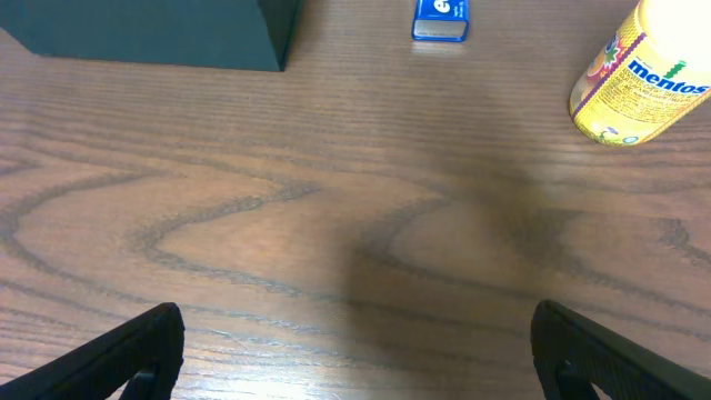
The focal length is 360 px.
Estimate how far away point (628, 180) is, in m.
0.218
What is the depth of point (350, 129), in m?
0.241
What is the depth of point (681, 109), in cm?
18.8
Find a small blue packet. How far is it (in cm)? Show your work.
Pixel: (440, 22)
Opposite edges: (413, 21), (468, 21)
Apparent size = 468 − 413 = 55 px
Actual size ≈ 3.7 cm
Distance from the camera = focal length × actual size / apparent size = 360 × 3.7 / 55 = 24.2 cm
